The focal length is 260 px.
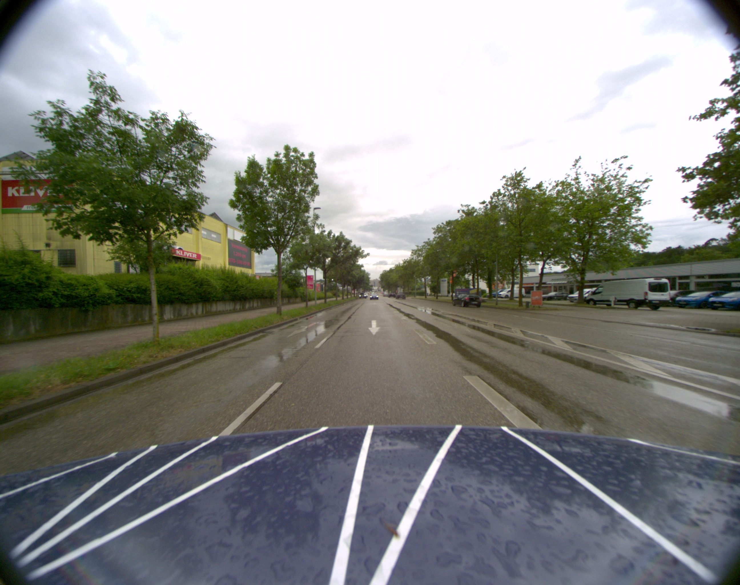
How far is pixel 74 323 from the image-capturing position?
1007 centimetres

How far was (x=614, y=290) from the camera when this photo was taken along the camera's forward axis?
904 inches

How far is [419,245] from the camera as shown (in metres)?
60.3

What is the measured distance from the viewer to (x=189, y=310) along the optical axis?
53.5 feet

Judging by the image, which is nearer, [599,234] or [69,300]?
[69,300]

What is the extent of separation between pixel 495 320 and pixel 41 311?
62.0 feet

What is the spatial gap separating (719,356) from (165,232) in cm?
1464

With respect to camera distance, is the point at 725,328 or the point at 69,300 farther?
the point at 725,328

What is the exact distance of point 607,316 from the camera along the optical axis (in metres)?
15.5

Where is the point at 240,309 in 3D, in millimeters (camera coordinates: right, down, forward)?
(-11264, 1244, 22418)

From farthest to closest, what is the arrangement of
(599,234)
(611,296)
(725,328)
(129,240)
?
(611,296), (599,234), (725,328), (129,240)

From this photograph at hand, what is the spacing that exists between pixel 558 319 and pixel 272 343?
15.6 meters

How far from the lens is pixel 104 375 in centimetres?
516

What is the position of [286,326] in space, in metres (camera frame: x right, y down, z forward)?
(-4.71, 1.71, 14.36)

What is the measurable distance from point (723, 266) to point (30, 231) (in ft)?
196

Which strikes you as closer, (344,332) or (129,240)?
(129,240)

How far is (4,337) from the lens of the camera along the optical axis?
8164 mm

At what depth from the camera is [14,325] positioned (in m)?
8.39

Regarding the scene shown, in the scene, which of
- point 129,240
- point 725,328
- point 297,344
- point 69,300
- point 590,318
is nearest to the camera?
point 129,240

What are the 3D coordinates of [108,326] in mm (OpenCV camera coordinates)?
(-11452, 1361, 11292)

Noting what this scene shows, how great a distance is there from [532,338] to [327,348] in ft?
22.0

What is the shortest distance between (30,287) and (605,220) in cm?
3236

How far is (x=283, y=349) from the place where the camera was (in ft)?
27.0
